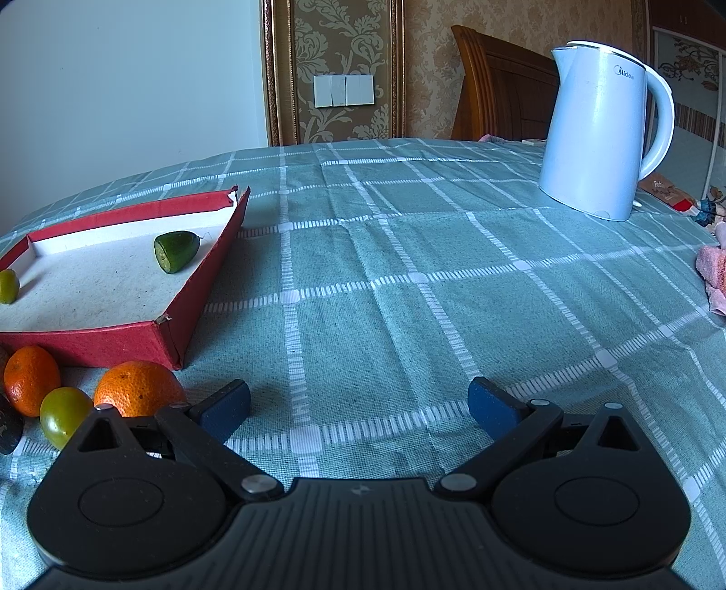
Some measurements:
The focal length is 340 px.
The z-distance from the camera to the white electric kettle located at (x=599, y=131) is 30.3 centimeters.
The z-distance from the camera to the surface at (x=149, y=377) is 11.6 centimeters.
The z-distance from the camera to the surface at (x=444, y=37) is 84.7 centimeters.
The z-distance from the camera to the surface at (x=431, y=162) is 48.5 centimeters.
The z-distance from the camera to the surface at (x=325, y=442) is 13.6 centimeters.
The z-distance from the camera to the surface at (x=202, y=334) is 19.0 centimeters.
